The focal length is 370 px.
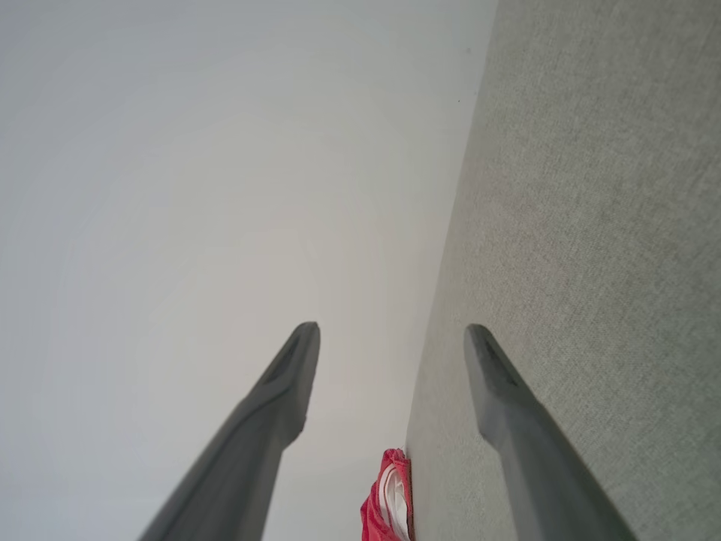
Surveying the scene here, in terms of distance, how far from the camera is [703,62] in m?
0.100

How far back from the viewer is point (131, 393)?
63.4 centimetres

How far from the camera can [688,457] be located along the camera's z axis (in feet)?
0.355

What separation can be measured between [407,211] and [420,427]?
0.306 m

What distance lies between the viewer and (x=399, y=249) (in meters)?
0.594

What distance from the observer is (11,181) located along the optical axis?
49.7cm

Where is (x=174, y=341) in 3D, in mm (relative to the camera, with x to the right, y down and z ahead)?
(-297, 114, 616)

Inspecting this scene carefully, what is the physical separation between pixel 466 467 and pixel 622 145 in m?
0.260

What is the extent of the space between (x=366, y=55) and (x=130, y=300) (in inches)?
19.33

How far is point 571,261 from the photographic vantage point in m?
0.164

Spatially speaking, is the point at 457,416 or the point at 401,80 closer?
the point at 457,416

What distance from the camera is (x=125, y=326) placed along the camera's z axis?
59.3 centimetres

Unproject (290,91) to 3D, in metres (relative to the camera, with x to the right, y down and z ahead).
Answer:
(-0.093, -0.239, 0.500)

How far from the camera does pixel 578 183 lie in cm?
16.1

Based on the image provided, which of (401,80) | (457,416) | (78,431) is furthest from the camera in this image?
(78,431)

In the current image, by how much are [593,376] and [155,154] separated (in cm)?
56.0

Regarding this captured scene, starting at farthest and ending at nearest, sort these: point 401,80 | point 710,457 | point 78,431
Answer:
point 78,431
point 401,80
point 710,457

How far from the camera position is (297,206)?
1.826 feet

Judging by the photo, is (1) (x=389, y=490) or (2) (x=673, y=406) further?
(1) (x=389, y=490)

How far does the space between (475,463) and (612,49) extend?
270 mm

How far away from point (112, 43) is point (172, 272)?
11.97 inches

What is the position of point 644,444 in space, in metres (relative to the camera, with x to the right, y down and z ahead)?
(0.102, 0.063, 0.125)

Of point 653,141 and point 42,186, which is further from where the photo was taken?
point 42,186
